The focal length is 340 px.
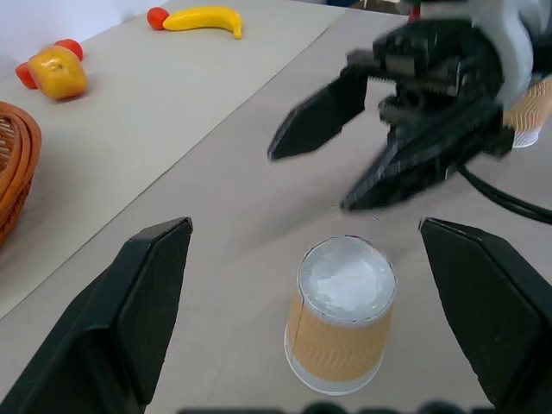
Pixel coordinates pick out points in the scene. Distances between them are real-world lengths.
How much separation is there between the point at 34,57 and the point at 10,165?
11.40 inches

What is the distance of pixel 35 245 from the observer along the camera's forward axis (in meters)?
0.303

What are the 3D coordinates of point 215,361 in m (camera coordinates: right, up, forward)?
(-0.041, -0.103, 0.228)

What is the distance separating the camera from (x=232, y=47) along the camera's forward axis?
592 millimetres

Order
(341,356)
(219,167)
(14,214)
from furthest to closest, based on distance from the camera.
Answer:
(219,167) > (14,214) > (341,356)

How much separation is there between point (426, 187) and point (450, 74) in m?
0.056

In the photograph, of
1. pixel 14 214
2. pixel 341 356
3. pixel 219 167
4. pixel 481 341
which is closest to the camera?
pixel 481 341

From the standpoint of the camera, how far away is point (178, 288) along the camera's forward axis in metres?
0.090

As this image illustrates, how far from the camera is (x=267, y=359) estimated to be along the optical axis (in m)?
0.228

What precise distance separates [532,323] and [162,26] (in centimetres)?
76.8

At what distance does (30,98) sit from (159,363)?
0.575m

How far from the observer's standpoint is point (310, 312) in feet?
0.554

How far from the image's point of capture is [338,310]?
0.163 metres

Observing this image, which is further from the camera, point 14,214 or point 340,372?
point 14,214

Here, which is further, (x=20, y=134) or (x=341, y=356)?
(x=20, y=134)

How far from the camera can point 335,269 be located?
0.178 m

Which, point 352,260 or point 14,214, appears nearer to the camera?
point 352,260

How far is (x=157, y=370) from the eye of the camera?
7.5 cm

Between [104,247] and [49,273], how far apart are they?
4.7 centimetres

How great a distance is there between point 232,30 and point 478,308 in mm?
683

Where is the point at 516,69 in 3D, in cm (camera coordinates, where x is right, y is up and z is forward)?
(11.0, 6.5, 15.3)

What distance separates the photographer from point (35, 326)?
0.251 meters

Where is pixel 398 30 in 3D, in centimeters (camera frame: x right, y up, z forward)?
(6.1, 8.9, 16.6)
